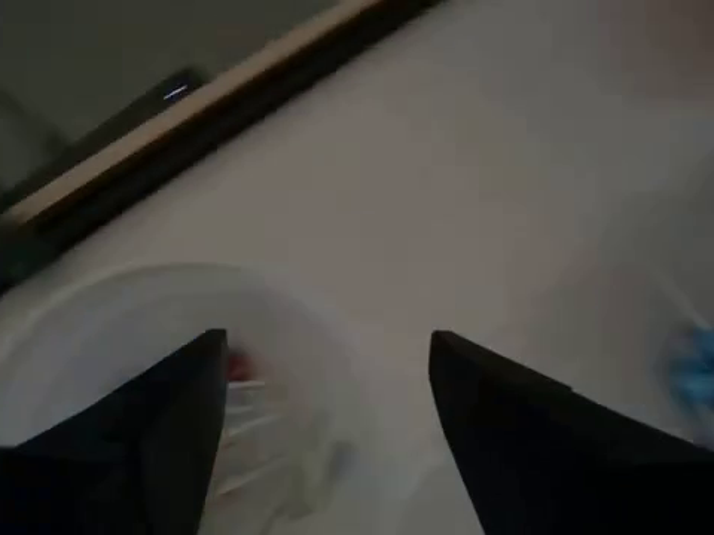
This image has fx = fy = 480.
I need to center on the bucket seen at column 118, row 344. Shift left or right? Left.
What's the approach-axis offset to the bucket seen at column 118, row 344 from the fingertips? 0.145 meters.
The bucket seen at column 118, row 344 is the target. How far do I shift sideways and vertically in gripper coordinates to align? Left: 0.109 meters; down: 0.076 meters.
